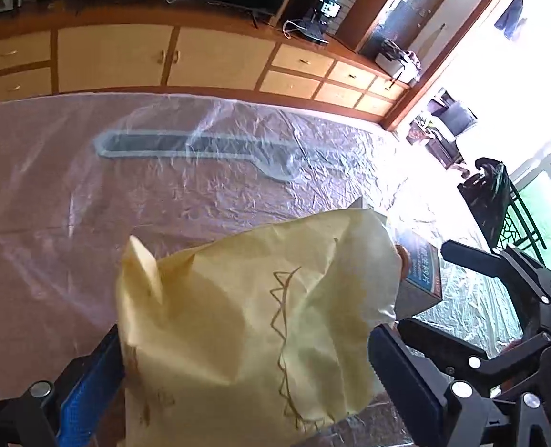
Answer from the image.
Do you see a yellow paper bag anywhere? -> yes
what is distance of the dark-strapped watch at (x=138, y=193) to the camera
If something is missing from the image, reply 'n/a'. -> n/a
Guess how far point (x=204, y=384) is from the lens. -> 0.078 m
